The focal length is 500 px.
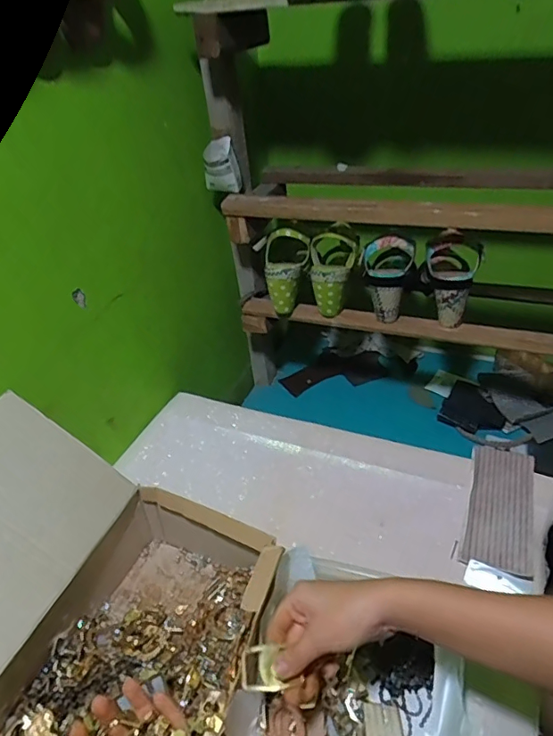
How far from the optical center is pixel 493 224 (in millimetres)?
689

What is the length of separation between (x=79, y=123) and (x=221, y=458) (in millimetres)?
503

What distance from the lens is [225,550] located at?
595mm

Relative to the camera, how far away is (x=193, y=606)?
0.586m

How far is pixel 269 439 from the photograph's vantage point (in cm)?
79.0

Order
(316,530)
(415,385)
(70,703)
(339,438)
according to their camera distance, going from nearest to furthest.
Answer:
(70,703) → (316,530) → (339,438) → (415,385)

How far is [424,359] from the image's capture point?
1.198 metres

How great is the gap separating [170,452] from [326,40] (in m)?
0.786

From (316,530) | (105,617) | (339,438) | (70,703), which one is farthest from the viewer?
(339,438)

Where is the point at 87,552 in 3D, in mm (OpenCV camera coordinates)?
(-206, 202, 544)

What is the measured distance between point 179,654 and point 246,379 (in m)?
0.664

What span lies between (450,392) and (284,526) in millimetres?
540

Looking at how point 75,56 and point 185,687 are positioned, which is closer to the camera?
point 185,687

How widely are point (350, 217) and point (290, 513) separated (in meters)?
0.441

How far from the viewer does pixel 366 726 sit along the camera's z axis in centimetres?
47.7

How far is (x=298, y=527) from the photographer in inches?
26.73

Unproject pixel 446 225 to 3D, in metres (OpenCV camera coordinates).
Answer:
(0.247, -0.207, 0.725)

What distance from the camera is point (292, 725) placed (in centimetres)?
45.8

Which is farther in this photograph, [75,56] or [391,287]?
[391,287]

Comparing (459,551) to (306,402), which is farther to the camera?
(306,402)

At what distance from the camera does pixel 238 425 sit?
817mm

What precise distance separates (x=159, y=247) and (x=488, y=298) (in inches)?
24.19

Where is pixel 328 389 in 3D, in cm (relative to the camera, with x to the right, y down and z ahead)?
(11.6, 4.8, 110.4)
